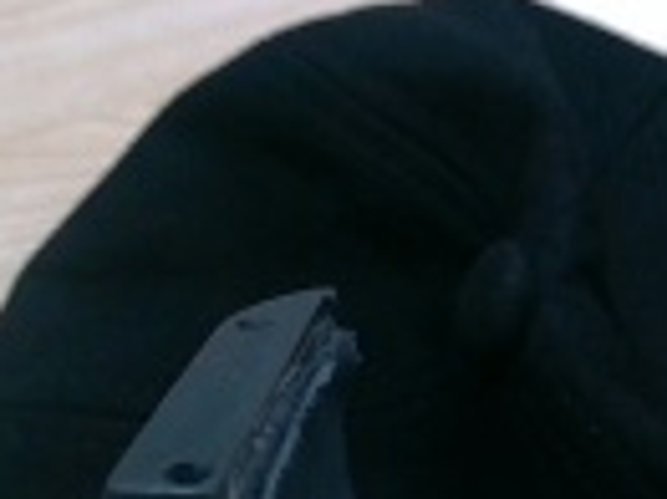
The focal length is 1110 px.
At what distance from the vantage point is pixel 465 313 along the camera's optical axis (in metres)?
0.210

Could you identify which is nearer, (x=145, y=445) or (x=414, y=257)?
(x=145, y=445)

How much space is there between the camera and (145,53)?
0.975 feet

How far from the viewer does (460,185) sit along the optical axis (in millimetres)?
222

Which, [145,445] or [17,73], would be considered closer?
[145,445]

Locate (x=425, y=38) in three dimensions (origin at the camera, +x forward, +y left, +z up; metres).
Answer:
(0.239, -0.020, 0.045)

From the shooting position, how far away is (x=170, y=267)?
0.746 ft

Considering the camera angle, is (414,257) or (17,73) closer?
(414,257)

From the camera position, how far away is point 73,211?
24.1cm

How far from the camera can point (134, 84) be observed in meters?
0.290

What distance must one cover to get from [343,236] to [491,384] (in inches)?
1.74

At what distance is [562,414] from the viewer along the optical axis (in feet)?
0.621

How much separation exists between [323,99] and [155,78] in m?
0.074

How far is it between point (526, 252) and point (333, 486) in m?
0.121

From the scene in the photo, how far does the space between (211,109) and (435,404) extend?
7.8 centimetres

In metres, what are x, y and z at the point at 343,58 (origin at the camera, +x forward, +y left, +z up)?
(0.236, -0.003, 0.040)

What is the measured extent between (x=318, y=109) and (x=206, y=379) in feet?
0.482

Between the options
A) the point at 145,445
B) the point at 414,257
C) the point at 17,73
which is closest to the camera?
the point at 145,445

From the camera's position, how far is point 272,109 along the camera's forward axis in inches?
9.16

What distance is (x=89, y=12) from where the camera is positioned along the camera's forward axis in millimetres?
309

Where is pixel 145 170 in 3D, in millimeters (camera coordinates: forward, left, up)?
(238, 38, 16)

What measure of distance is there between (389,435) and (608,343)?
1.76 inches

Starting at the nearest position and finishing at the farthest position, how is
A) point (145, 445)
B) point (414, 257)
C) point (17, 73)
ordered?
point (145, 445), point (414, 257), point (17, 73)
